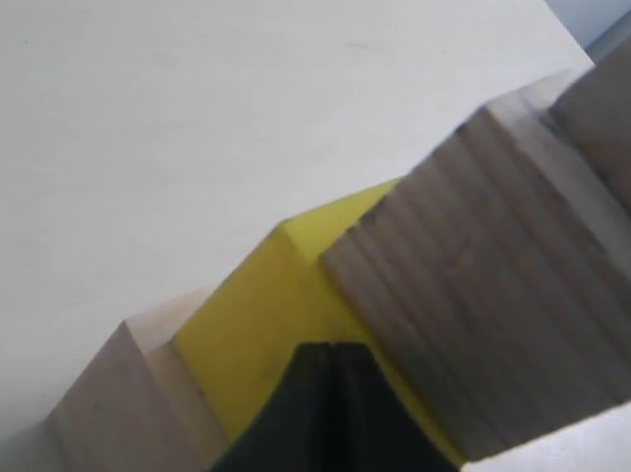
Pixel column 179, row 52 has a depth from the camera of 36 cm.
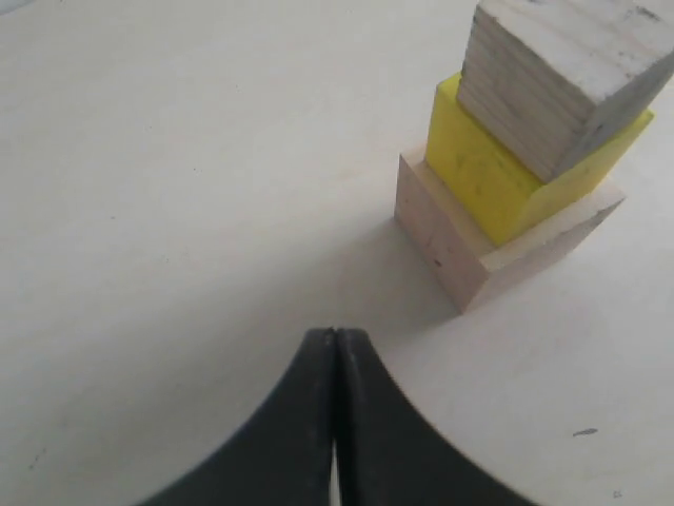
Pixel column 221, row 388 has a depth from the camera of 30 cm.
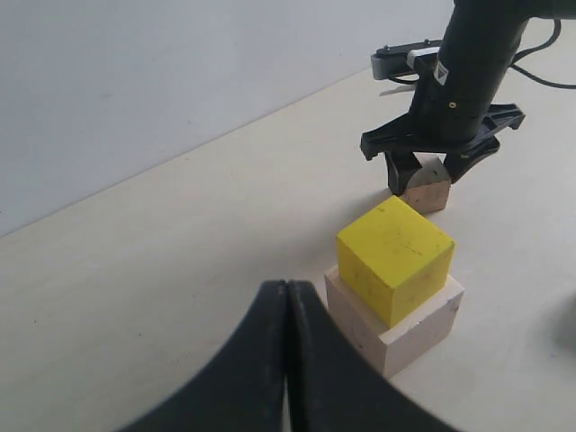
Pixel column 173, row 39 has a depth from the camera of 51 cm.
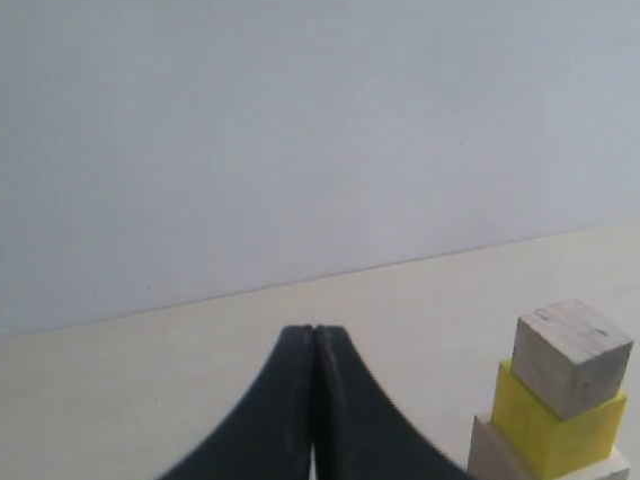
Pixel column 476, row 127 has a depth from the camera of 68 cm.
